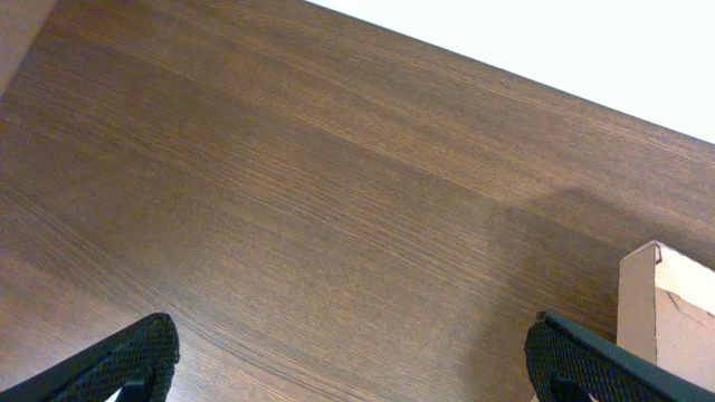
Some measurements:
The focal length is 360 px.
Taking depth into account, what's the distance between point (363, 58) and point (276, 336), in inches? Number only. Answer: 13.3
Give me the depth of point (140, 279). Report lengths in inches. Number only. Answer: 16.1
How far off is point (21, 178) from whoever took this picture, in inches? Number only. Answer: 17.2
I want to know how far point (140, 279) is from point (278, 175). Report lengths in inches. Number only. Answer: 7.7
